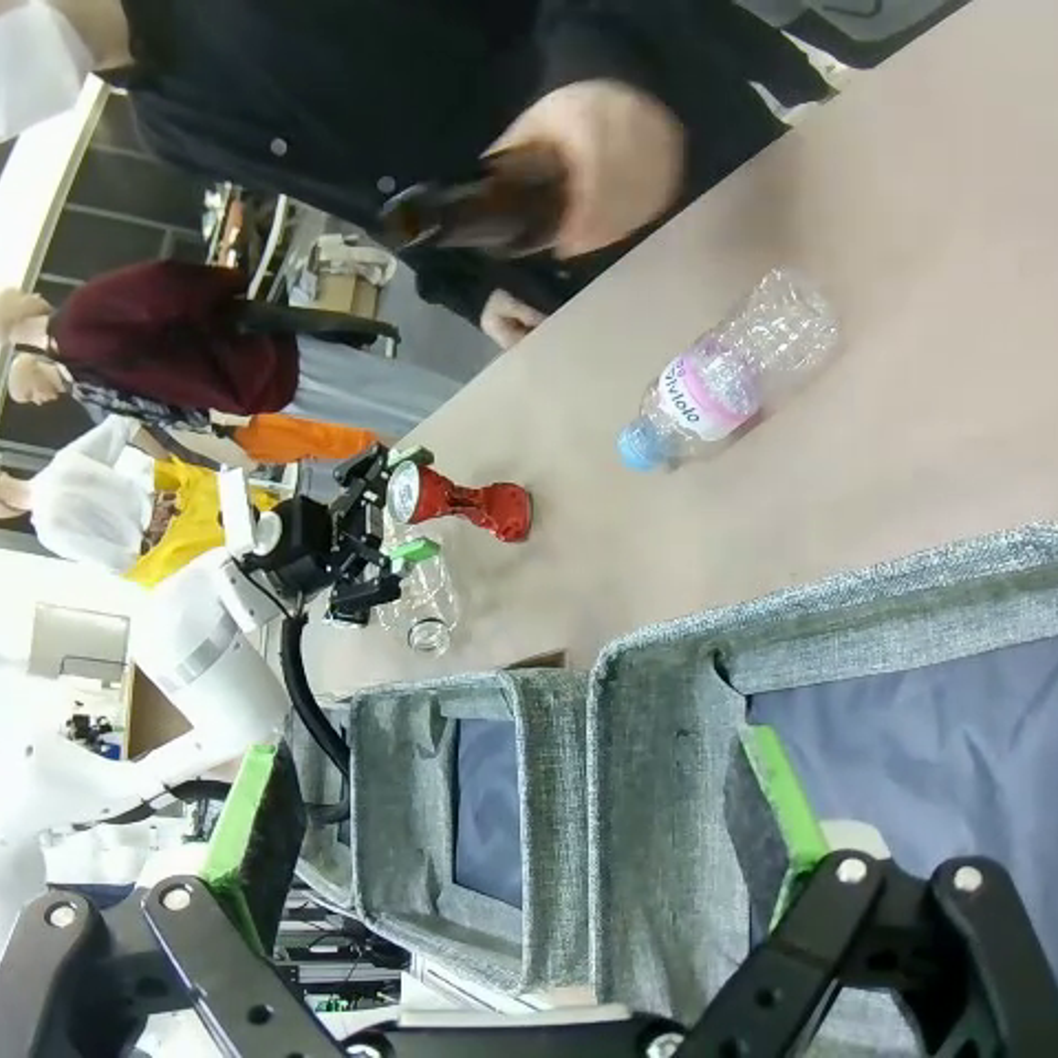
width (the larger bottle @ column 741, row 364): 2 inches
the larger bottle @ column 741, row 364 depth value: 17 inches
